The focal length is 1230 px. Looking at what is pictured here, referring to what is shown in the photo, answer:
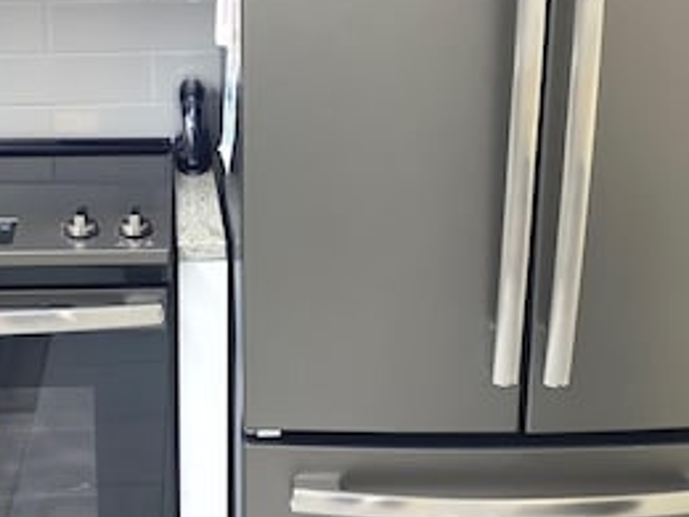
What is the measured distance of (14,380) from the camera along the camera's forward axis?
179 centimetres

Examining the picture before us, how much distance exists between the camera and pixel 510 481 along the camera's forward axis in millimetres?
1708

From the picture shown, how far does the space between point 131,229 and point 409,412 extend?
1.58ft

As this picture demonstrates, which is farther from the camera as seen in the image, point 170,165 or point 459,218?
point 170,165

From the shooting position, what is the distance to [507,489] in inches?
67.1

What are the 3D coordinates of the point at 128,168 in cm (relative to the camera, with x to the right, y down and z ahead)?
(-39, -16, 219)

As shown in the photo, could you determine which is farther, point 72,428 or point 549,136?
point 72,428

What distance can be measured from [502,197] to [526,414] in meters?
0.30

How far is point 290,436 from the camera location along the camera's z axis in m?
1.68

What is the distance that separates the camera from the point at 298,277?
158 cm

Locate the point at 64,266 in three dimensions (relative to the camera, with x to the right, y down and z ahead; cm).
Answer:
(-40, 1, 173)

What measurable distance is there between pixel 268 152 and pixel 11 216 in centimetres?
56

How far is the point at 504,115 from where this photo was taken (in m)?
1.53

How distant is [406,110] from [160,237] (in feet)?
1.51

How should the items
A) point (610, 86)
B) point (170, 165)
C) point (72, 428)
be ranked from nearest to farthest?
point (610, 86) → point (72, 428) → point (170, 165)

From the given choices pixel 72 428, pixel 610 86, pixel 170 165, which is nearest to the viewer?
pixel 610 86

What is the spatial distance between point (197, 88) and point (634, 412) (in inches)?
38.7

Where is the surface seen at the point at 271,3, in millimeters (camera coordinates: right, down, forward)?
(-88, -307, 1478)

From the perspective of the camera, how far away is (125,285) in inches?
70.1

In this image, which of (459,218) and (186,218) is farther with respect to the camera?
(186,218)

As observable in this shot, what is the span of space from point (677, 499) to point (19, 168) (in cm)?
123

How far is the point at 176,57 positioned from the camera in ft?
7.46

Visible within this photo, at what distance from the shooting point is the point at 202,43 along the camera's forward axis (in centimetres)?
227
